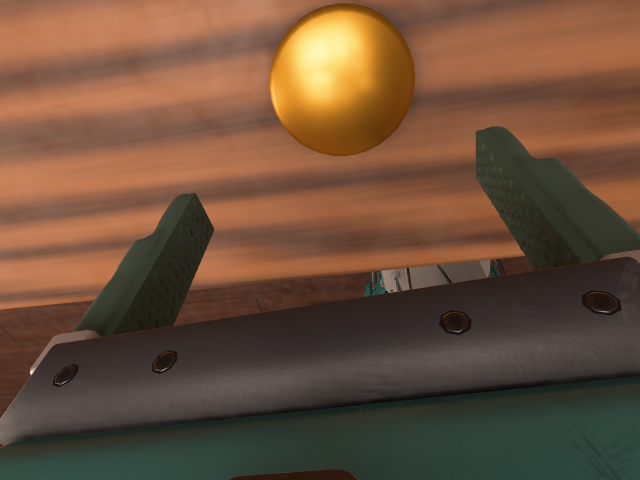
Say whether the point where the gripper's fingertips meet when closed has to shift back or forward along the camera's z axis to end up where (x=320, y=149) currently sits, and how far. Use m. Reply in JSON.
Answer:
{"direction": "forward", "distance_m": 0.131}

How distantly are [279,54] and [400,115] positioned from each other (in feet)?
0.303

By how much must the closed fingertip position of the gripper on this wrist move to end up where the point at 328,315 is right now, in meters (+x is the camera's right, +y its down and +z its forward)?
(-0.003, 0.036, -0.085)

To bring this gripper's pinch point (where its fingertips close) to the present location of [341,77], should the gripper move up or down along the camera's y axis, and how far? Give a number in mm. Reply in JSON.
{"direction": "up", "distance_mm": 87}

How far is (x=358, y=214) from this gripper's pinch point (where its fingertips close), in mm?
178

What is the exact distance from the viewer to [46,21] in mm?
242

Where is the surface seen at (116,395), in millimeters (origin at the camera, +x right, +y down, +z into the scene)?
(-35, 26, 64)

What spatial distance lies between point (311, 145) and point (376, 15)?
0.094m

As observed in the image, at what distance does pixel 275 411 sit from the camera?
0.056m

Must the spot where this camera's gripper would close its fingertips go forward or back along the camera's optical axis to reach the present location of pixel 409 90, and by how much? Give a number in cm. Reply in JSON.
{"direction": "forward", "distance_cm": 10.4}

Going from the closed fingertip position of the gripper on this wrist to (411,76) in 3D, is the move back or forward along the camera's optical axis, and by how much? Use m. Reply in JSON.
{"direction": "forward", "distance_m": 0.099}

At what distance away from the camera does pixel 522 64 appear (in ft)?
0.820

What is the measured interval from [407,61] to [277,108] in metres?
0.093

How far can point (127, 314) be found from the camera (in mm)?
103

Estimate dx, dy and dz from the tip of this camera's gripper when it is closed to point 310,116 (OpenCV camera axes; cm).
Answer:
(-1.2, -6.6, 11.6)

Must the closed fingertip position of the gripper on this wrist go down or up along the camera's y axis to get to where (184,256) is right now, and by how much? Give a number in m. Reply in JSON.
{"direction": "down", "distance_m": 0.028}

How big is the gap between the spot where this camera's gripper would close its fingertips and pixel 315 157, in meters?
0.151

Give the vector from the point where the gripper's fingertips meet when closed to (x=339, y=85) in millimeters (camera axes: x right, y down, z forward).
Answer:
(8, -83, 103)

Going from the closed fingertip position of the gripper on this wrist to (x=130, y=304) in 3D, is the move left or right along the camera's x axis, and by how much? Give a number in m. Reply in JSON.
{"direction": "left", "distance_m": 0.058}

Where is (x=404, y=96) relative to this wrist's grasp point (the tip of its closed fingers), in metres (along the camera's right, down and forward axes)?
(0.053, -0.076, 0.106)
